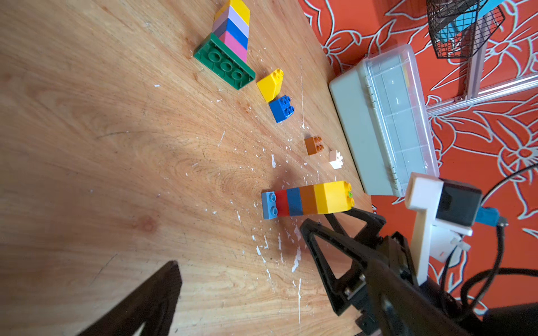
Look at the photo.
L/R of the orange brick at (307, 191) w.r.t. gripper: Right.
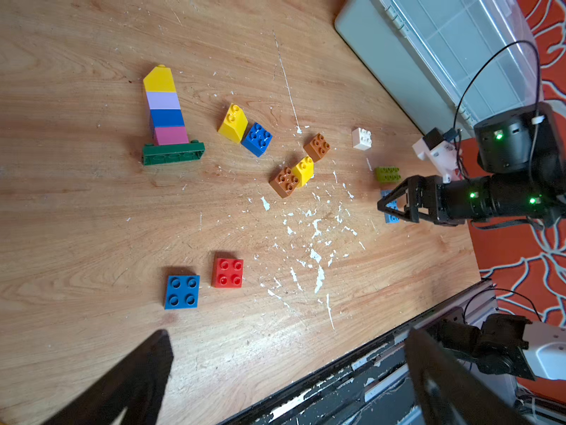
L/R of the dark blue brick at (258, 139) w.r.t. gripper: Left.
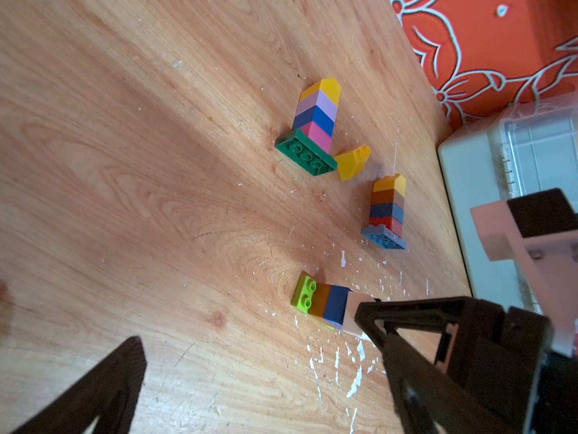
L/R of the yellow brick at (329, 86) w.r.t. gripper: Right.
